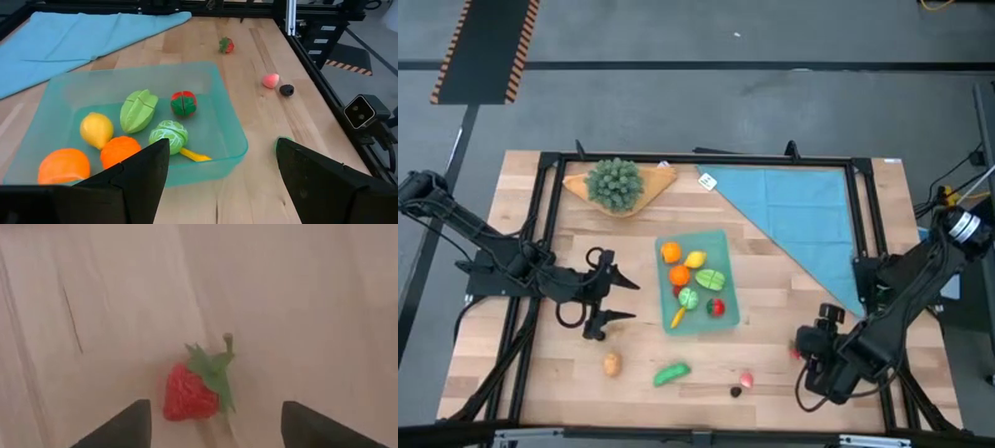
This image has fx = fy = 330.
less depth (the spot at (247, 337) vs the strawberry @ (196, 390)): strawberry @ (196, 390)
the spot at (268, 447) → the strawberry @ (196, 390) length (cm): 5.6
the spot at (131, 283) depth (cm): 18.1
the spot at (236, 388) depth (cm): 18.0
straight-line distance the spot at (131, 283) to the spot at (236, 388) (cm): 8.1
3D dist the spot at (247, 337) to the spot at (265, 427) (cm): 5.0
